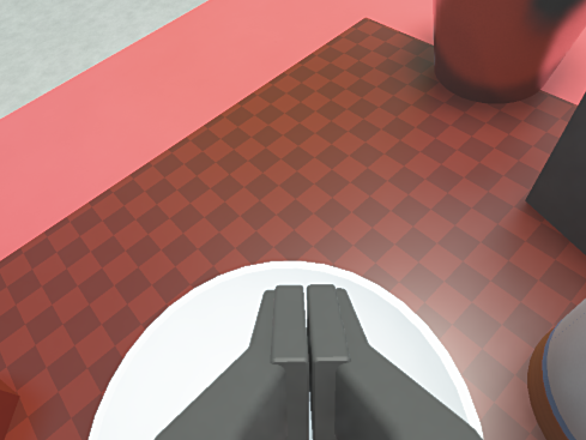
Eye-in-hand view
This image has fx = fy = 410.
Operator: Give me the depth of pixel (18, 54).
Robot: The distance between the lens and pixel (18, 54) is 75.2in.
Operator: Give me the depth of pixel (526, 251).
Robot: The distance between the lens and pixel (526, 251) is 6.9in.
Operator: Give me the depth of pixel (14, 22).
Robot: The distance between the lens and pixel (14, 22) is 82.8in.
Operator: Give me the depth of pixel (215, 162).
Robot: The distance between the lens and pixel (215, 162) is 9.0in.
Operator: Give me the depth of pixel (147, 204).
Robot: The distance between the lens and pixel (147, 204) is 8.5in.
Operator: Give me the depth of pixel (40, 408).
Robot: The distance between the lens and pixel (40, 408) is 6.5in.
